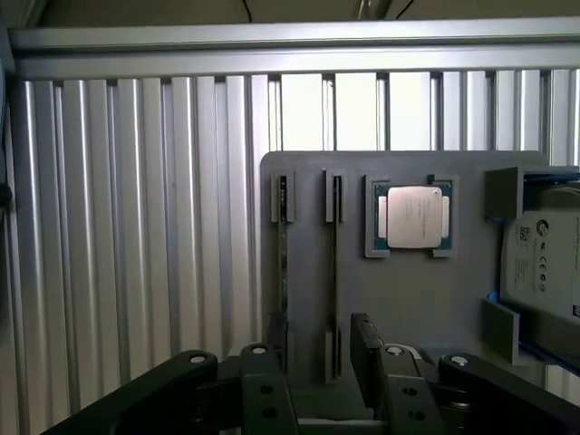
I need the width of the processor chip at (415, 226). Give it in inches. 1.5 inches
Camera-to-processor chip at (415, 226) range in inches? 9.6 inches
